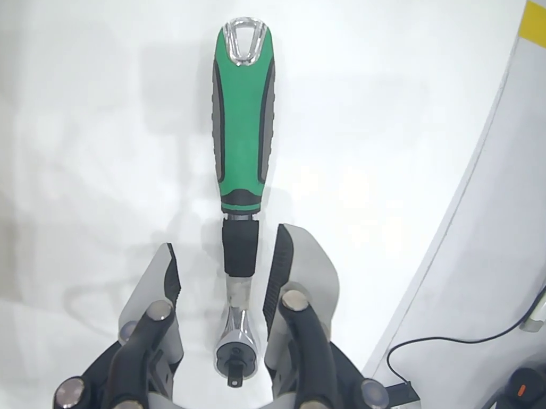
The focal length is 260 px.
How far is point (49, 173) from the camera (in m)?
0.153
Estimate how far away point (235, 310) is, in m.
0.157
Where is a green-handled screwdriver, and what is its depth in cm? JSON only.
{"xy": [242, 75], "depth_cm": 10.6}
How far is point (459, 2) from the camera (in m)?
0.109
